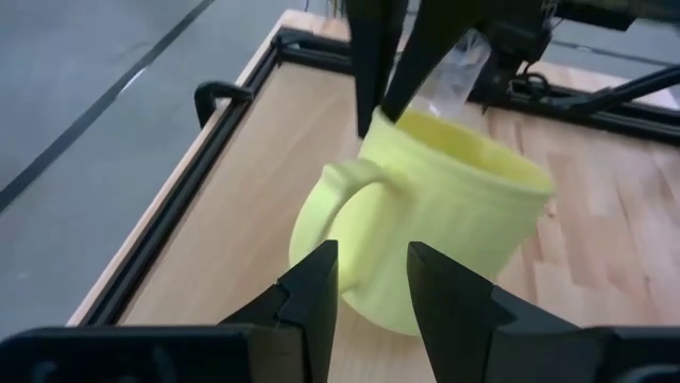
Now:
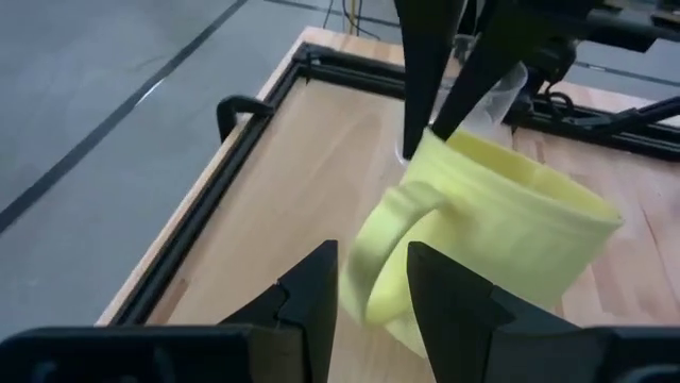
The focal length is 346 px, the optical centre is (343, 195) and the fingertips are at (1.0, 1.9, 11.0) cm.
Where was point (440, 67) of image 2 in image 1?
[386, 48]
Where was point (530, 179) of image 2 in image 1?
[478, 155]
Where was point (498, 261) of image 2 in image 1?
[438, 234]
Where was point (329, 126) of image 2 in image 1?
[302, 109]
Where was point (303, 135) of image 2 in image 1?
[275, 119]
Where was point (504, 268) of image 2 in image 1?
[444, 238]
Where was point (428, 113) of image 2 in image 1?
[379, 94]
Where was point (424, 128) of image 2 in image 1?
[374, 109]
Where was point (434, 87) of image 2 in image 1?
[381, 68]
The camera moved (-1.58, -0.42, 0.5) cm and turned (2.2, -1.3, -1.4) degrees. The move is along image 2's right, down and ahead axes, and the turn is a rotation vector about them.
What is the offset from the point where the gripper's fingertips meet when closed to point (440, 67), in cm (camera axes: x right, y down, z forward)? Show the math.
Same point in image 1: (386, 48)
Lens distortion: small
With the camera's turn undone = (386, 48) rotated by (-2.2, 1.3, 1.4) degrees = (397, 64)
Disparity in x = 397 - 440 = -43 px
Pixels from centre = 397 - 343 = 54 px
Depth = (focal length * move right - pixels from centre * move ahead) / disparity = (346 * (-1.58) - 54 * 0.5) / (-43) = (-546.68 - 27) / (-43) = -573.68 / (-43) = 13.3 cm
Right of the camera = (x - centre x) * depth / focal length = (440 - 343) * 13.3 / 346 = 3.7 cm
Down from the camera = (y - centre y) * depth / focal length = (67 - 195) * 13.3 / 346 = -4.9 cm
Offset = (right, down, depth) - fingertips = (3.7, -4.9, 13.3) - (1.0, 1.9, 11.0) = (2.7, -6.8, 2.3) cm
Would closing now pinch that exact spot? no
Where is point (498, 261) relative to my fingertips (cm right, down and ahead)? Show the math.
Same point in image 1: (438, 234)
Lens distortion: small
With the camera's turn undone = (438, 234) rotated by (-2.2, 1.3, 1.4) degrees = (446, 250)
Disparity in x = 446 - 498 = -52 px
Pixels from centre = 446 - 343 = 103 px
Depth = (focal length * move right - pixels from centre * move ahead) / disparity = (346 * (-1.58) - 103 * 0.5) / (-52) = (-546.68 - 51.5) / (-52) = -598.18 / (-52) = 11.5 cm
Right of the camera = (x - centre x) * depth / focal length = (498 - 343) * 11.5 / 346 = 5.2 cm
Down from the camera = (y - centre y) * depth / focal length = (261 - 195) * 11.5 / 346 = 2.2 cm
Offset = (right, down, depth) - fingertips = (5.2, 2.2, 11.5) - (1.0, 1.9, 11.0) = (4.2, 0.3, 0.5) cm
Would closing now pinch that exact spot? maybe
